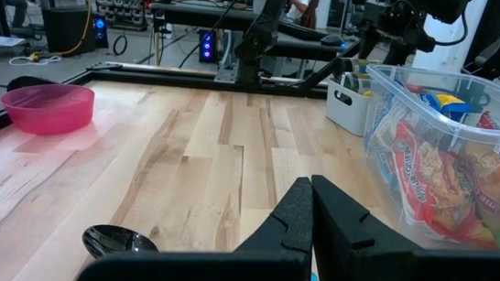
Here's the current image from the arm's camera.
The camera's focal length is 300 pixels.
on the wrist cam picture how far up or down is the spoon located at (108, 239) from where the fingers aim
I need it in centimetres. Spell it out.
=> Down: eleven centimetres.
Forward gap along the approach axis between gripper tips and the spoon located at (108, 239) (centimetres)? Spell it out.
=> Ten centimetres.
Check whether the spoon located at (108, 239) lies right of the TCP.
=> Nope.
